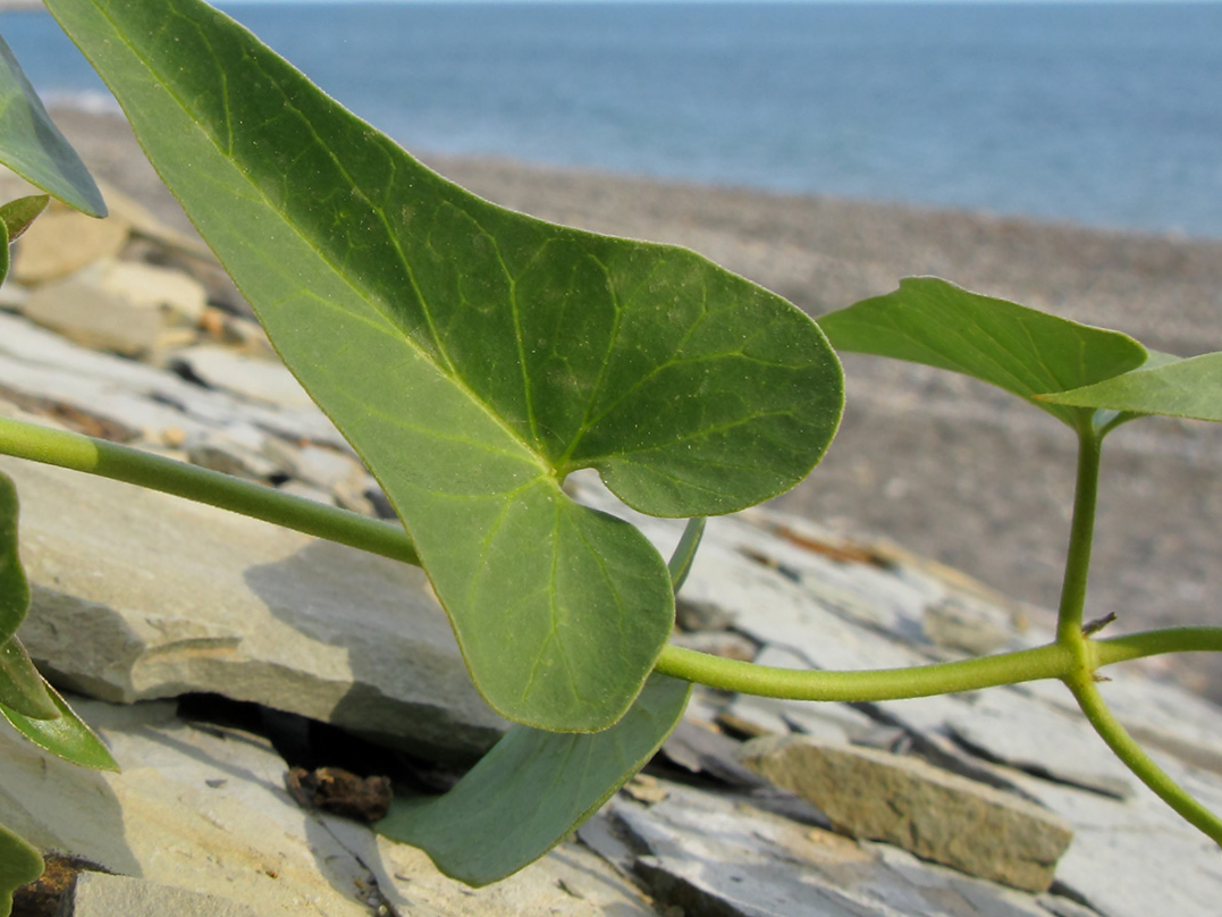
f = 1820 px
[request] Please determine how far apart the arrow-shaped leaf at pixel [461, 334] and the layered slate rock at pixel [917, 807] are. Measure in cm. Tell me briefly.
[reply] My estimate is 14.3 cm.
